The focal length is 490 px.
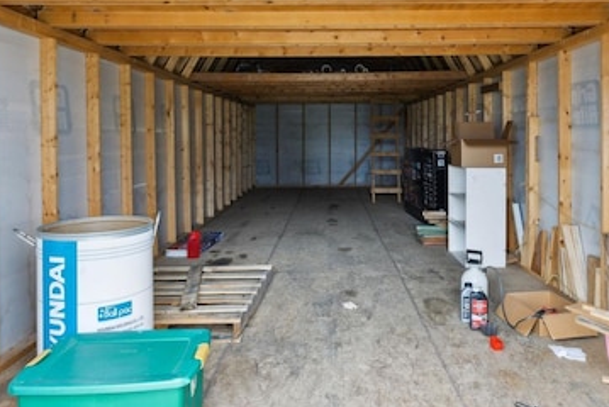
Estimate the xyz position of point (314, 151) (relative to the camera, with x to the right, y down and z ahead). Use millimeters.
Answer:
(308, -1423, 13121)

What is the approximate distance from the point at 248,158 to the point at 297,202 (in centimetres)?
260

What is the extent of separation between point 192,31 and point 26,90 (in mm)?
1418

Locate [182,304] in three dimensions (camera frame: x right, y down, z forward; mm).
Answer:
(-914, 746, 3952)

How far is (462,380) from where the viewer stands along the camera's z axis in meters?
2.98

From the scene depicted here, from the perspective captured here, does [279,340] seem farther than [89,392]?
Yes

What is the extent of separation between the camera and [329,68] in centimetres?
932

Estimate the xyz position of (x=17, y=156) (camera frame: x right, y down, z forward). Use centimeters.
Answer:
(-188, -33, 338)

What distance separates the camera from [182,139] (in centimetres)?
691

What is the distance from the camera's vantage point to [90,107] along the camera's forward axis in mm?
4264

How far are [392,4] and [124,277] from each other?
2522 mm

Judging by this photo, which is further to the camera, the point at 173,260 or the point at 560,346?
the point at 173,260

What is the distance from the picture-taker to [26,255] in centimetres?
359

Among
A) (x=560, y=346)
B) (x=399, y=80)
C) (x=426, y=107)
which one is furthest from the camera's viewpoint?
(x=426, y=107)

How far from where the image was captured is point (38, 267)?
280cm

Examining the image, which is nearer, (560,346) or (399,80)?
(560,346)

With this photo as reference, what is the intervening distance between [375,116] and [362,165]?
4.62 feet

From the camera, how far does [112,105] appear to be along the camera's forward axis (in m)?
4.77

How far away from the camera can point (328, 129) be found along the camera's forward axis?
508 inches

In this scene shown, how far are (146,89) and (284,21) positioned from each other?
2533 mm

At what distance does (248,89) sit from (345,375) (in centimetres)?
650

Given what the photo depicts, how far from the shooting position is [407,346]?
347 centimetres

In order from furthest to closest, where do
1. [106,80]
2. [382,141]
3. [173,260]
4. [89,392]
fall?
[382,141] > [173,260] > [106,80] > [89,392]
